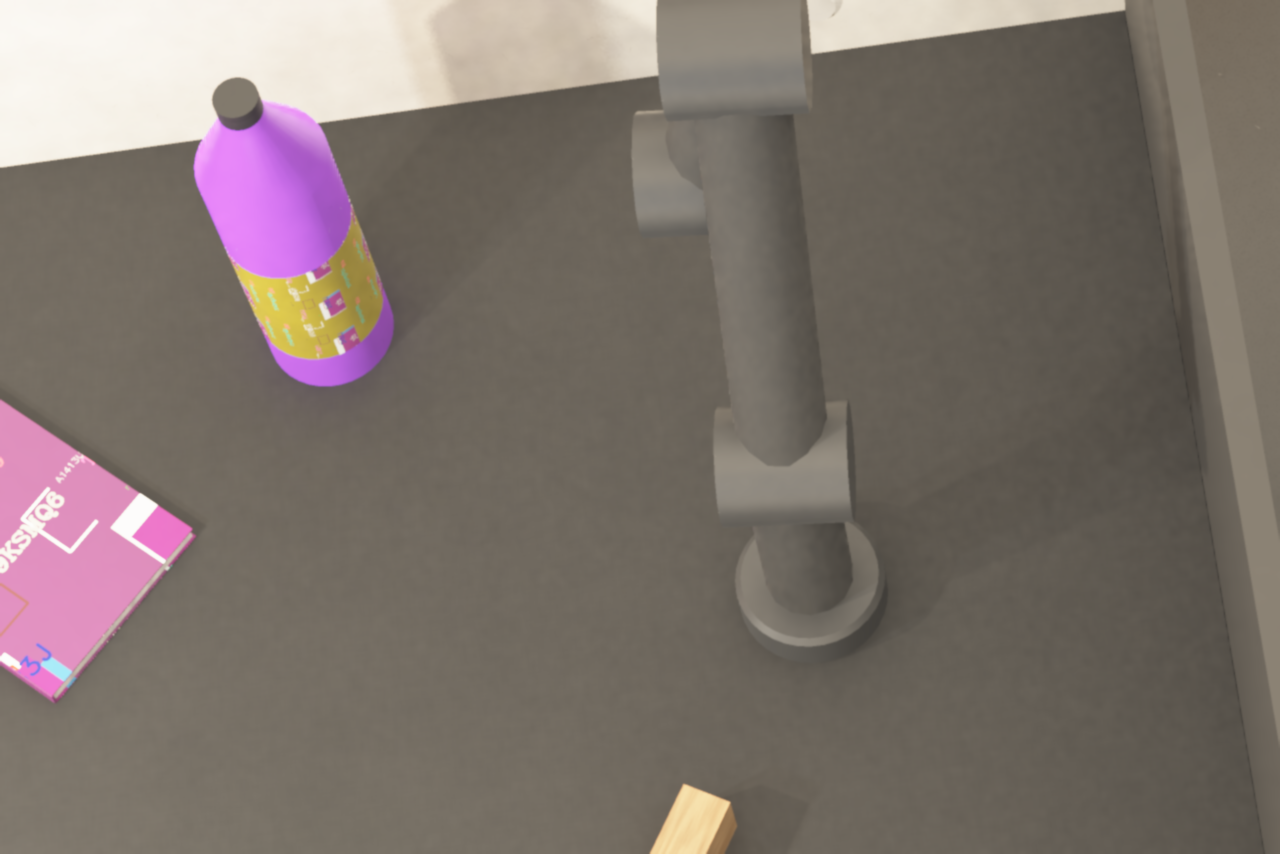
Do you think point (x=688, y=89) or point (x=619, y=466) is closer to the camera? Tell me briefly. Closer: point (x=688, y=89)
Do you think point (x=1274, y=608) or point (x=651, y=24) is closer to the camera? Tell me briefly. Closer: point (x=1274, y=608)
Give me the depth of the bottle at pixel (x=292, y=237). Tell me briefly. The bottle at pixel (x=292, y=237) sits about 2.59 m away.
1 m: is point (x=775, y=584) farther than that from the camera? Write 1 for yes and 0 for no. 1
At what distance from the camera does point (x=833, y=589) appear? Tell me briefly. Around 2.59 m.
Report the point-to-point distance between point (x=775, y=584) and the bottle at pixel (x=292, y=237). Tell me briefly. Roughly 0.38 m in a straight line.
How far does point (x=191, y=198) lie from the point of view of this shot? Tell me briefly. Its depth is about 2.86 m.
